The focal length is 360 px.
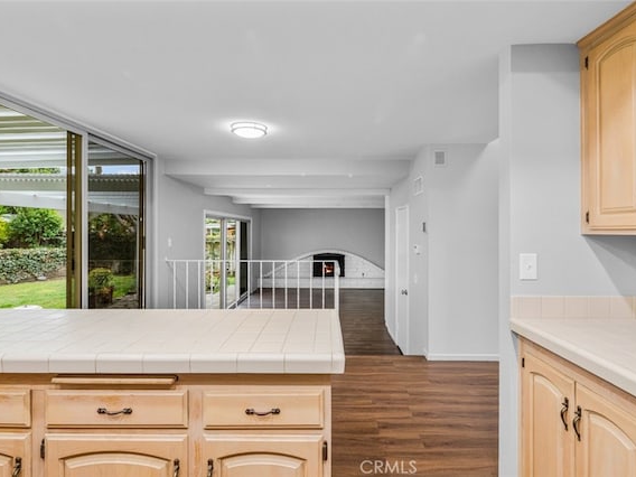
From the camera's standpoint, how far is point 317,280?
1068cm

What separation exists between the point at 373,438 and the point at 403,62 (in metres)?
2.42

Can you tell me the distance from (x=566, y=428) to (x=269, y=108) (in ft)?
8.90

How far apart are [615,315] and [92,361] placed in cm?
241

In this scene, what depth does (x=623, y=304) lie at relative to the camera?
1.83 m

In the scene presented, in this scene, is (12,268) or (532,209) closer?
(532,209)

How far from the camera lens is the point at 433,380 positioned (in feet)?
11.1

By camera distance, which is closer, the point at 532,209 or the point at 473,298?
the point at 532,209

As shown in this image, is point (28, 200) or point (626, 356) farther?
point (28, 200)

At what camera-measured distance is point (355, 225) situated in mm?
10522

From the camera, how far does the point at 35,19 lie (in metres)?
1.76

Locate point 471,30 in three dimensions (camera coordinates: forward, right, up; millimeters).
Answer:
(1754, 759, 1022)

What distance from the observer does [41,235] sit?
301 centimetres

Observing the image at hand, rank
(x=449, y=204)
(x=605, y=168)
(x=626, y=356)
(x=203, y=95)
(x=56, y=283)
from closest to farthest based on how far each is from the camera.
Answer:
(x=626, y=356) → (x=605, y=168) → (x=203, y=95) → (x=56, y=283) → (x=449, y=204)

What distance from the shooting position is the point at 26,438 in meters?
1.37

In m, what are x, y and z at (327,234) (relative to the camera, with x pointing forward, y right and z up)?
(10.58, 0.29, 0.11)

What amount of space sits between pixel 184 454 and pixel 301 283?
9.52 metres

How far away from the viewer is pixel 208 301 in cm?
656

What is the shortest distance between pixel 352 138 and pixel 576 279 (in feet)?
8.14

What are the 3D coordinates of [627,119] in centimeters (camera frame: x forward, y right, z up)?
(157, 138, 53)

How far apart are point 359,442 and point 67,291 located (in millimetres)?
2803

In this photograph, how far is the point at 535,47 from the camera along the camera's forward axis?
6.14 feet

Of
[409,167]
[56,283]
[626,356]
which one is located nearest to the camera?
[626,356]
